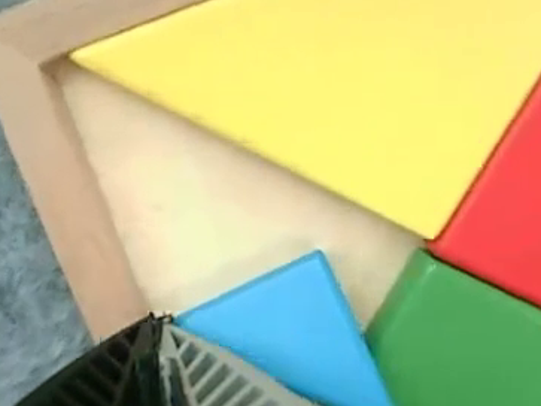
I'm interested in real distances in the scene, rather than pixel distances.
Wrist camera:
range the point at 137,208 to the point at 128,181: 0.5 centimetres
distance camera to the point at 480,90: 11.2 centimetres
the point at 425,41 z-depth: 11.0 centimetres
